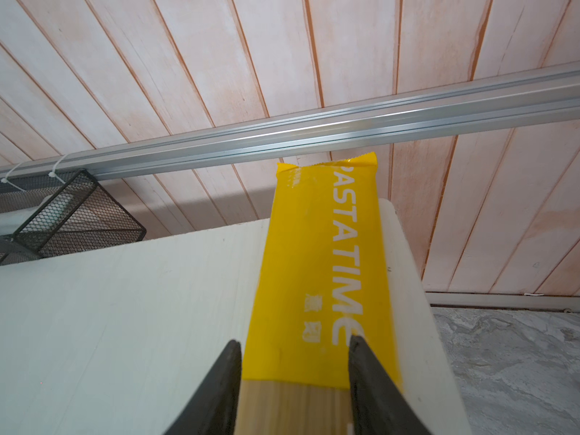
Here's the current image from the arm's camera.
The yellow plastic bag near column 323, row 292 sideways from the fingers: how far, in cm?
1.9 cm right

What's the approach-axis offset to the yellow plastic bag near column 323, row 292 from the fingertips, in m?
0.038 m

